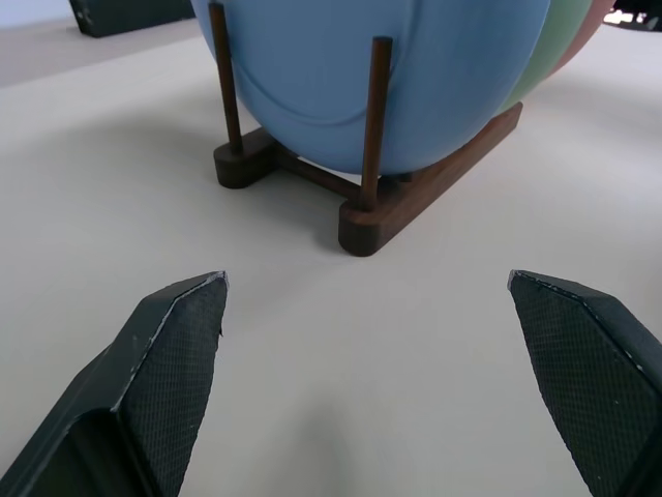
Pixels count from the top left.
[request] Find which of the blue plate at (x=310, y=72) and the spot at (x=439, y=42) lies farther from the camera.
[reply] the blue plate at (x=310, y=72)
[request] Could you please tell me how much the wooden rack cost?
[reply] The photo can't show that.
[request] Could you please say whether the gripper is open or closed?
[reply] It is open.
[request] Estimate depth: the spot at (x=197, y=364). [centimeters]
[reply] 8.0cm
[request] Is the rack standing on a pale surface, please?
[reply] Yes, the rack is standing on a pale surface.
